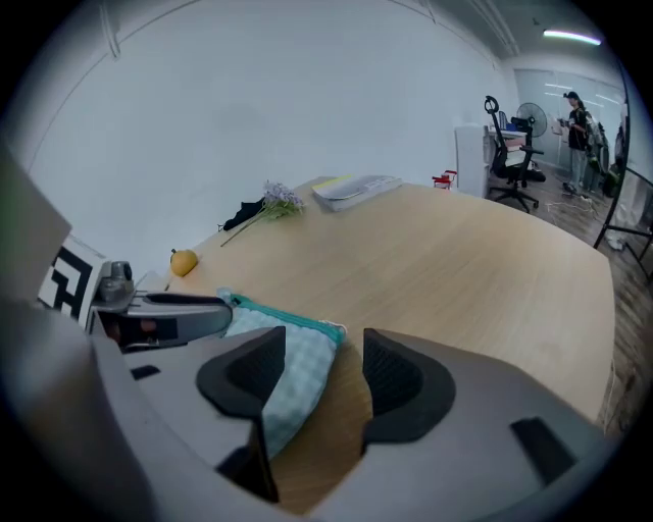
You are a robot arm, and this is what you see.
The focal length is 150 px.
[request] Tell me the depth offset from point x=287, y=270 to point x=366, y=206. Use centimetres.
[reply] 7.6 cm
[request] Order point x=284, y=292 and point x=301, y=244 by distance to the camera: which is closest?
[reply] point x=284, y=292
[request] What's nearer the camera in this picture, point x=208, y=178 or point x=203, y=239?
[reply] point x=208, y=178
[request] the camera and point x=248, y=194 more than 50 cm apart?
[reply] yes
